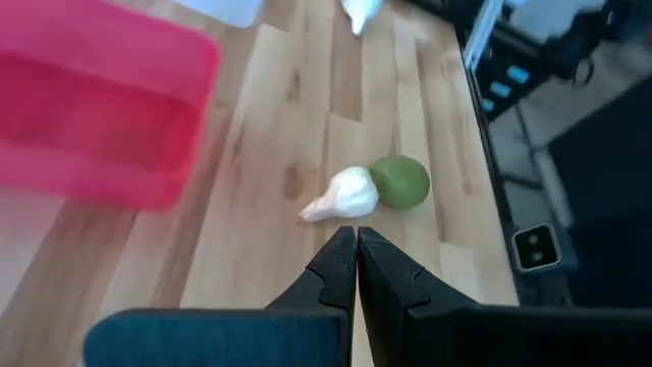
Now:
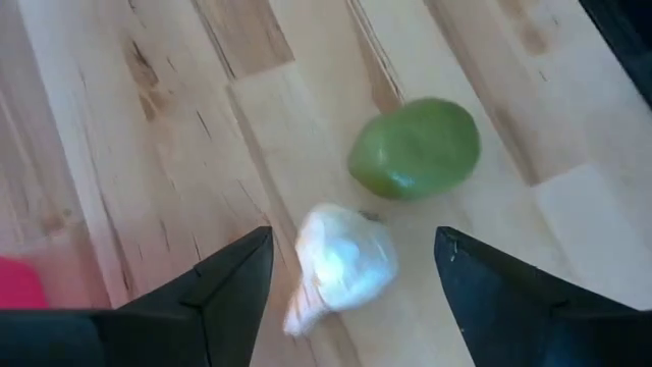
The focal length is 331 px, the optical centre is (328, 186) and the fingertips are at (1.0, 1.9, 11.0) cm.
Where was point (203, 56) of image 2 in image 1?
[323, 97]
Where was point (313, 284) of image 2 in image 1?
[335, 191]
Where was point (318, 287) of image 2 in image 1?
[337, 192]
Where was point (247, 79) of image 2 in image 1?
[337, 116]
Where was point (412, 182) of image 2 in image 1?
[395, 186]
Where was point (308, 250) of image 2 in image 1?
[341, 176]
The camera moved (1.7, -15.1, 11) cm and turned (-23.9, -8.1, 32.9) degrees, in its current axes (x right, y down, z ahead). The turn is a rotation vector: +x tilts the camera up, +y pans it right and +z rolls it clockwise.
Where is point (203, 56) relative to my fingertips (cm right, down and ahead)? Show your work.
In image 1: (323, 97)
Lens distortion: small
Corrected for the turn = (323, 97) rotated by (23.9, 8.1, -32.9) degrees = (269, -63)
Disparity in y = -63 - 56 = -119 px
Pixels from centre = -63 - 186 = -249 px
Depth = (focal length * move down - pixels from centre * move ahead) / disparity = (331 * (-15.1) - (-249) * 11) / (-119) = (-4998.1 - (-2739)) / (-119) = -2259.1 / (-119) = 19.0 cm
Right of the camera = (x - centre x) * depth / focal length = (203 - 328) * 19.0 / 331 = -7.2 cm
Down from the camera = (y - centre y) * depth / focal length = (56 - 186) * 19.0 / 331 = -7.5 cm
From the fingertips = (right, down, depth) - fingertips = (-7.2, -7.5, 19.0) - (1.0, 1.9, 11.0) = (-8.2, -9.4, 8.0) cm
Is that point where the fingertips would close? no
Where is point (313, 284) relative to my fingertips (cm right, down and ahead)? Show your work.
In image 1: (335, 191)
Lens distortion: small
Corrected for the turn = (335, 191) rotated by (23.9, 8.1, -32.9) degrees = (343, 33)
Disparity in y = 33 - 284 = -251 px
Pixels from centre = 33 - 186 = -153 px
Depth = (focal length * move down - pixels from centre * move ahead) / disparity = (331 * (-15.1) - (-153) * 11) / (-251) = (-4998.1 - (-1683)) / (-251) = -3315.1 / (-251) = 13.2 cm
Right of the camera = (x - centre x) * depth / focal length = (313 - 328) * 13.2 / 331 = -0.6 cm
Down from the camera = (y - centre y) * depth / focal length = (284 - 186) * 13.2 / 331 = 3.9 cm
From the fingertips = (right, down, depth) - fingertips = (-0.6, 3.9, 13.2) - (1.0, 1.9, 11.0) = (-1.6, 2.0, 2.2) cm
Is that point where the fingertips would close? no
